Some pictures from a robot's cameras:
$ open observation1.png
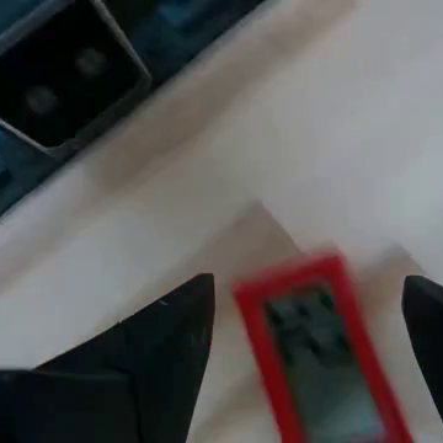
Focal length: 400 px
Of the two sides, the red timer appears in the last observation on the right.
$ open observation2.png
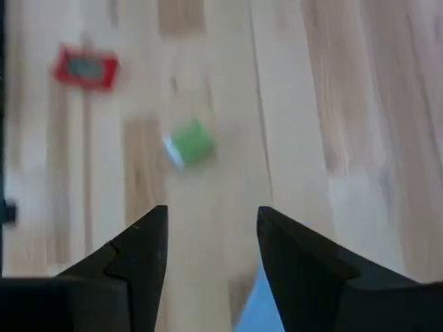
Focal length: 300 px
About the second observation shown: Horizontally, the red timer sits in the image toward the left.
